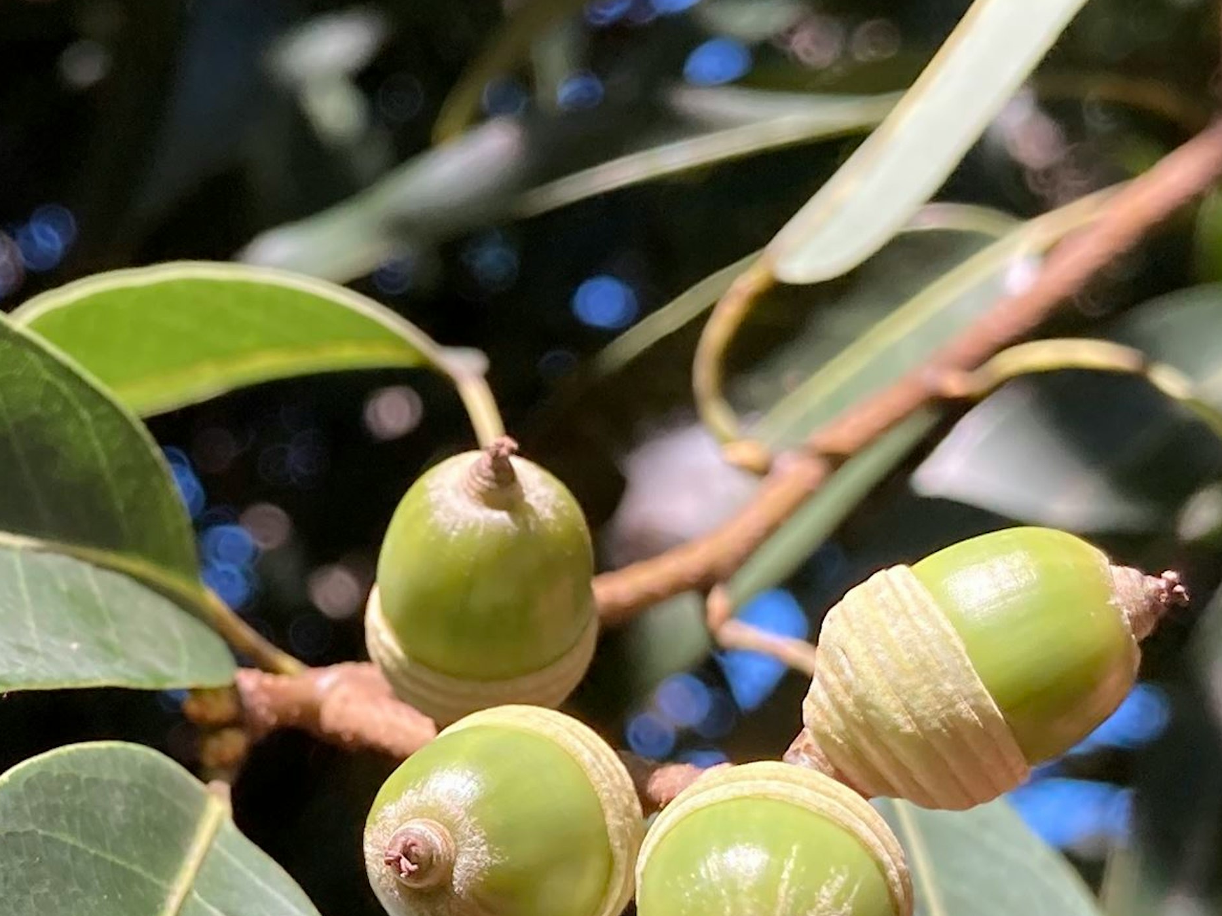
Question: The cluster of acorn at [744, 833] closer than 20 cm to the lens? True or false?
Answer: true

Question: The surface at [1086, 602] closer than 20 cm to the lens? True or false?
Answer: true

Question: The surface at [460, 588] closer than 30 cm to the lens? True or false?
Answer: true

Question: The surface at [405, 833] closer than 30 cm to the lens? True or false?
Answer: true

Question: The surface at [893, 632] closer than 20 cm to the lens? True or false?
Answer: true

